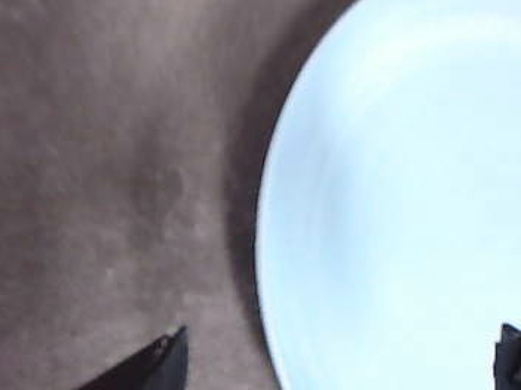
Which ways, and how much each, should the gripper shift so its fingertips land on the plate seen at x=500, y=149?
(A) 58 millimeters left, then 8 millimeters up, then 124 millimeters forward (B) 58 millimeters right, then 8 millimeters up, then 124 millimeters forward
B
